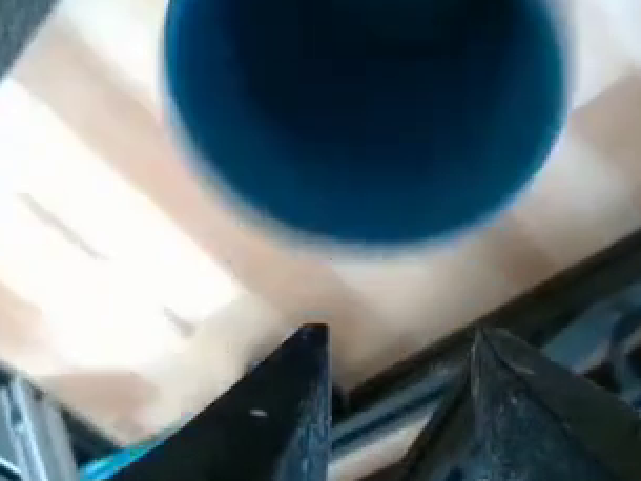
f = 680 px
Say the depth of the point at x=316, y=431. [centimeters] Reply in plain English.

Along the camera's viewing axis, the point at x=316, y=431 is 9 centimeters out.

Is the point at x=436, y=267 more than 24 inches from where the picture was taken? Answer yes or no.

no

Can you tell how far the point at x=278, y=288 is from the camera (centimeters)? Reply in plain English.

From the lens, the point at x=278, y=288 is about 29 centimeters away.

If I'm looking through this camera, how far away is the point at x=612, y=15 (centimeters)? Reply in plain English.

The camera is separated from the point at x=612, y=15 by 21 centimeters.

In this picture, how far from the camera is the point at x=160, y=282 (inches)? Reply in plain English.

The z-distance from the camera to the point at x=160, y=282 is 12 inches.

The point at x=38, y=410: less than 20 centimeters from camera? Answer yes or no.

no

